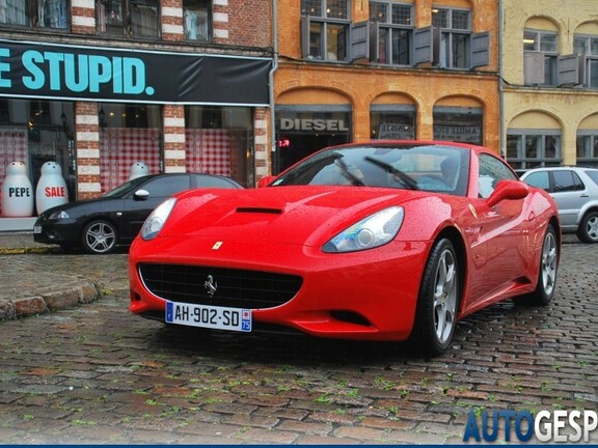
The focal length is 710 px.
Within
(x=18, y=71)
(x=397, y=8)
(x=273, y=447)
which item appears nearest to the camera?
(x=273, y=447)

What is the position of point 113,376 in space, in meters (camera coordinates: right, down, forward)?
(-1.06, 0.87, 4.05)

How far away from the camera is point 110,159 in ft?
63.3

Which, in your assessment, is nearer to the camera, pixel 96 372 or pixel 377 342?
pixel 96 372

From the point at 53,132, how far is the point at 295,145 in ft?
23.2

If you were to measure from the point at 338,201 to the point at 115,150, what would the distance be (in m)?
15.9

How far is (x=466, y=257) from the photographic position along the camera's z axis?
4.83 m

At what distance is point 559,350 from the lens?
4.92 metres

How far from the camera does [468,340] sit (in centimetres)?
518

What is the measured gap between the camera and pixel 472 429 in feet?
10.4

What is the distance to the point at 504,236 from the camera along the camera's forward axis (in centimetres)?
556

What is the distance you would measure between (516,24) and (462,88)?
11.0 feet

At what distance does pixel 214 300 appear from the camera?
4254 mm

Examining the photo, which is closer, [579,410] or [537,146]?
[579,410]

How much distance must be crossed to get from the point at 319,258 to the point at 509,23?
22816mm

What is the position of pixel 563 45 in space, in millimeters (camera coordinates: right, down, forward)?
(9512, -6447, 25478)

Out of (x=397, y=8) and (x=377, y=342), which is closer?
(x=377, y=342)

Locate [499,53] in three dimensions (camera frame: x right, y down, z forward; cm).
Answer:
(686, -584, 2420)

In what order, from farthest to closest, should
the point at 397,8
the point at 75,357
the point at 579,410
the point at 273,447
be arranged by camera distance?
the point at 397,8 > the point at 75,357 > the point at 579,410 > the point at 273,447

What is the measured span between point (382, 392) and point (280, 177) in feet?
7.96

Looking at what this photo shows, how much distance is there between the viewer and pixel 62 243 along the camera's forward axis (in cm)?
1251

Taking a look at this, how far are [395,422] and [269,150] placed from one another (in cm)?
1807

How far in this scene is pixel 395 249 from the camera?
4187 millimetres
